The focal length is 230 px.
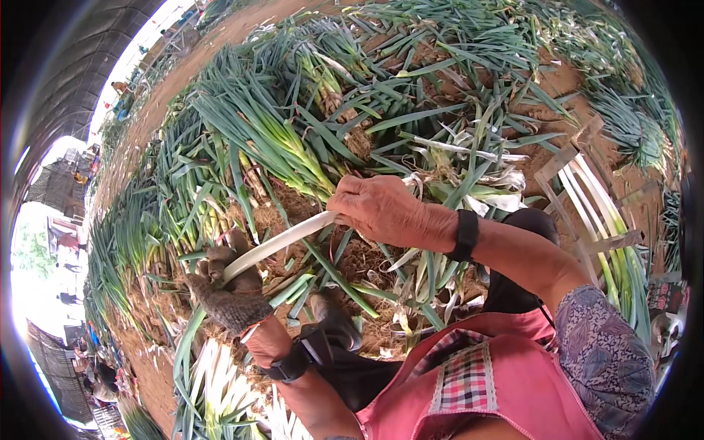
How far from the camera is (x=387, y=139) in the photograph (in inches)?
30.87

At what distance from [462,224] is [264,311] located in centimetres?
24.7

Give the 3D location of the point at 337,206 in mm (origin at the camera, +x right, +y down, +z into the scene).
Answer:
(-20, -26, 263)

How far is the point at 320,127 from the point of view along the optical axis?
2.363 feet

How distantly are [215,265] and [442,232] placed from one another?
28.0 centimetres

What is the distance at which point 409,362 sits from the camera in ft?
1.176

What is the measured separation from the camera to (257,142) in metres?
0.729

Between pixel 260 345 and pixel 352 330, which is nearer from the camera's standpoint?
pixel 260 345

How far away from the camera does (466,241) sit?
0.746 ft

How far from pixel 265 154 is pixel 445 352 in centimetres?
80.8

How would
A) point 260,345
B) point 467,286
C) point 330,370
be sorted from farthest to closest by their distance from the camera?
point 467,286, point 330,370, point 260,345

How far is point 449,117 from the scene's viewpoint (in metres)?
0.766

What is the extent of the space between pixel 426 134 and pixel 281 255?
701mm

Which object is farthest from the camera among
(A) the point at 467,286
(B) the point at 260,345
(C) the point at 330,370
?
(A) the point at 467,286

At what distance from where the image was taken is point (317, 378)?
258mm

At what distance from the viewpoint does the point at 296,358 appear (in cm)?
24.6

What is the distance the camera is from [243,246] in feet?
0.895

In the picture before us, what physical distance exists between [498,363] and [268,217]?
0.822 metres

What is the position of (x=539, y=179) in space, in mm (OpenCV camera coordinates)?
(527, -142, 468)

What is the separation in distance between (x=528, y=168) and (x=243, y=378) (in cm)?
140.6

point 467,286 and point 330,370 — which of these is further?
point 467,286

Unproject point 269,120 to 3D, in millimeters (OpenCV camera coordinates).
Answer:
(-304, -387, 700)
